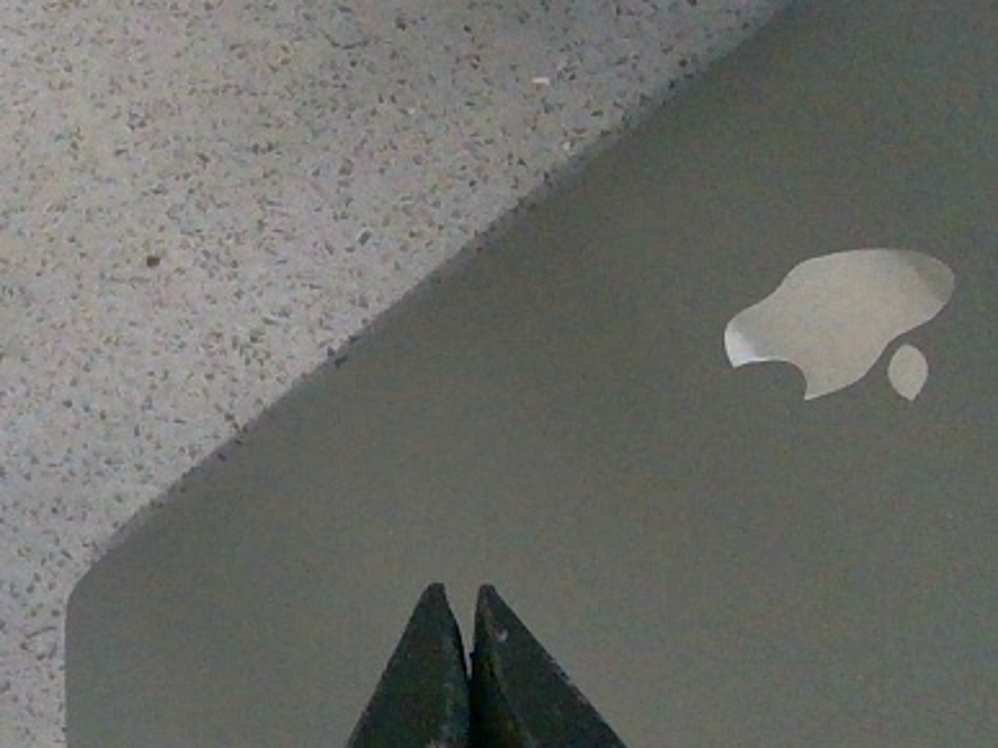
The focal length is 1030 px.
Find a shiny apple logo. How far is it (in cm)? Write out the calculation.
Location: (839, 321)
Edge pixels: (728, 323), (924, 323)
Size in the image = 924 - 728 = 196 px
Real size ≈ 4.0 cm
Depth = focal length * real size / size in the image = 1030 * 4.0 / 196 = 21.0 cm
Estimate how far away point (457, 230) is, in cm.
25.9
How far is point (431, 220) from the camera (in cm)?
26.2
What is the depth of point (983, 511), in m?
0.21
